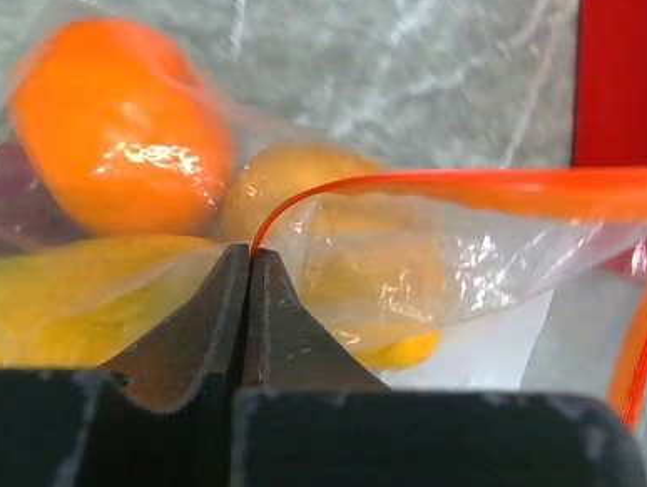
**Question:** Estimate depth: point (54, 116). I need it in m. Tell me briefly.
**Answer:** The estimated depth of point (54, 116) from the camera is 0.204 m.

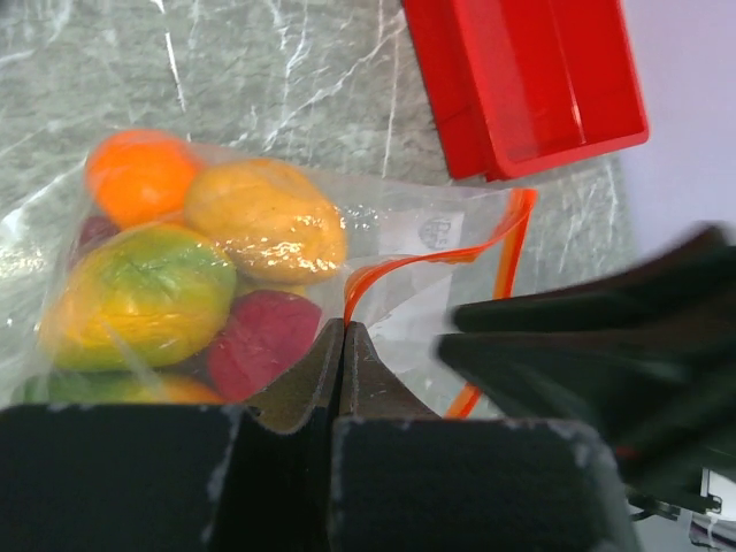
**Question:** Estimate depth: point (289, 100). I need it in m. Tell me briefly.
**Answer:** The estimated depth of point (289, 100) from the camera is 0.372 m.

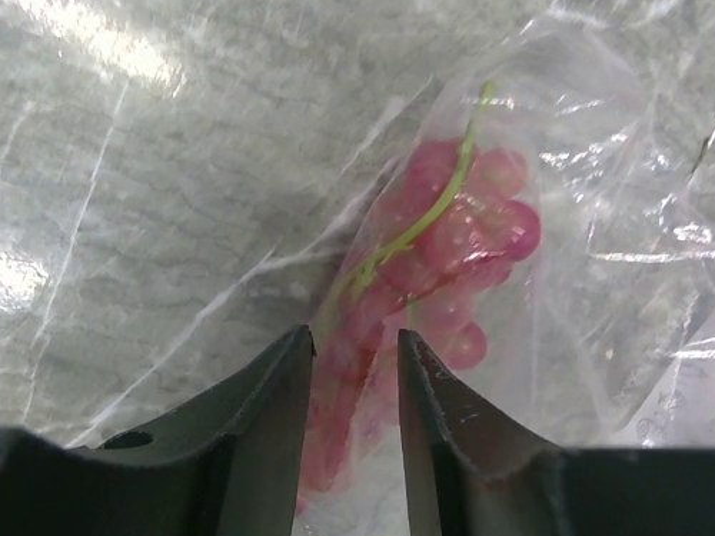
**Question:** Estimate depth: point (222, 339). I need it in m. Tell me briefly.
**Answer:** The estimated depth of point (222, 339) from the camera is 0.194 m.

